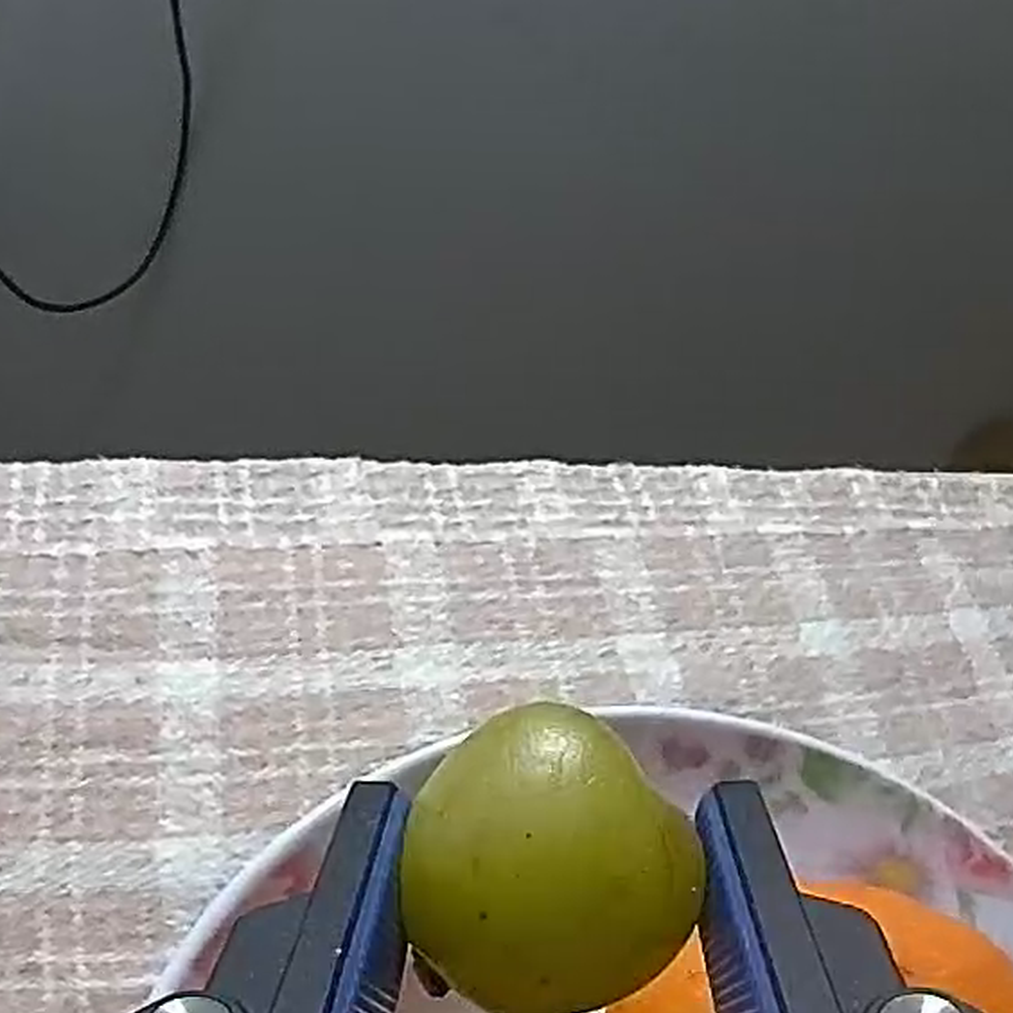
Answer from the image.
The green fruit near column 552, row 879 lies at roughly 101 mm from the camera.
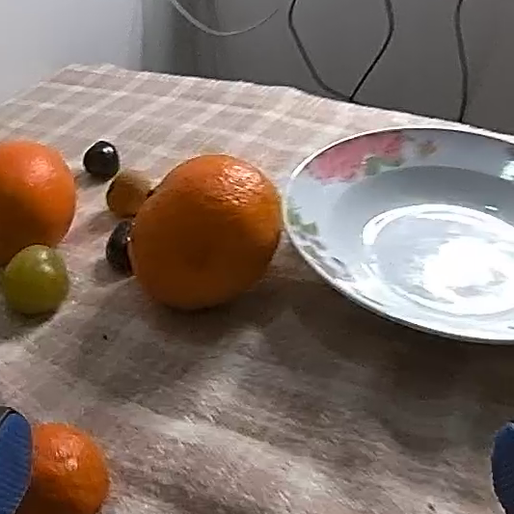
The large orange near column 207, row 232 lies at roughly 242 mm from the camera.
